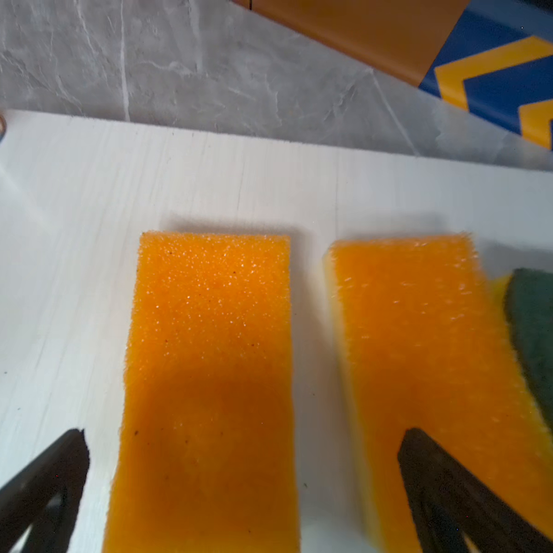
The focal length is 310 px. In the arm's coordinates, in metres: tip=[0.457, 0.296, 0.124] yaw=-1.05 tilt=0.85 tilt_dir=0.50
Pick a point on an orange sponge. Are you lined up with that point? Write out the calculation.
Orange sponge: at (204, 492)
Going straight down, the gripper lands at: (249, 440)
Error right in the picture: about -0.016 m
Error up in the picture: about -0.016 m
Picture right, in the arm's axes = (cos(yaw), sin(yaw)) = (cos(-1.05), sin(-1.05)) = (0.498, -0.867)
Picture up, in the arm's axes = (-sin(yaw), cos(yaw)) = (0.867, 0.498)
Move = error right * picture right + error up * picture up = -0.016 * (0.498, -0.867) + (-0.016) * (0.867, 0.498) = (-0.022, 0.006) m
New position = tip + move = (0.457, 0.296) + (-0.022, 0.006) = (0.435, 0.302) m
Length of the move = sqrt((-0.022)^2 + 0.006^2) = 0.023 m
Lined up (within 0.02 m)? 0.023 >= 0.02, so no
